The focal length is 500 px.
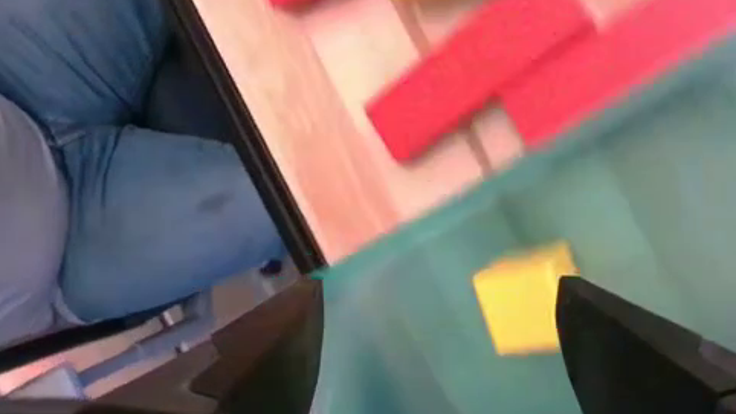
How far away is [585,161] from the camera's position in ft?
0.601

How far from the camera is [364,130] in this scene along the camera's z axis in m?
0.235

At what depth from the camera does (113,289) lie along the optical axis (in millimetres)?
709

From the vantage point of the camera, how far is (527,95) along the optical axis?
177 mm

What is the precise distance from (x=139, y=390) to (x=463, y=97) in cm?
16.0

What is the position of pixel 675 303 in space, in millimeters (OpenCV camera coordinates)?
(115, 36, 177)

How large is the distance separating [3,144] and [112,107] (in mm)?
142

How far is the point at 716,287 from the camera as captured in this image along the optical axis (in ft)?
0.552

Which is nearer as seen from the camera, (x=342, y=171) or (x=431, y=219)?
(x=431, y=219)

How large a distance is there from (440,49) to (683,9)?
8.1 centimetres

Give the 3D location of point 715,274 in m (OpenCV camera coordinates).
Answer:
(0.123, 0.024, 0.168)

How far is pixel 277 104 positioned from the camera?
0.853ft

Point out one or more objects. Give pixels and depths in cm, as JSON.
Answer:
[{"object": "yellow block", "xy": [526, 297], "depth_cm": 19.1}]

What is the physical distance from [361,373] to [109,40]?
24.74 inches

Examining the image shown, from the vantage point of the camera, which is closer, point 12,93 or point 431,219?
point 431,219

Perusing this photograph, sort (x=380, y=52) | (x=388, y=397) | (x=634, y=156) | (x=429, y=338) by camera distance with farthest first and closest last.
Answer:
1. (x=388, y=397)
2. (x=429, y=338)
3. (x=380, y=52)
4. (x=634, y=156)

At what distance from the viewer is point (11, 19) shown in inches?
25.89

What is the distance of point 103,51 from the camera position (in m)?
0.688
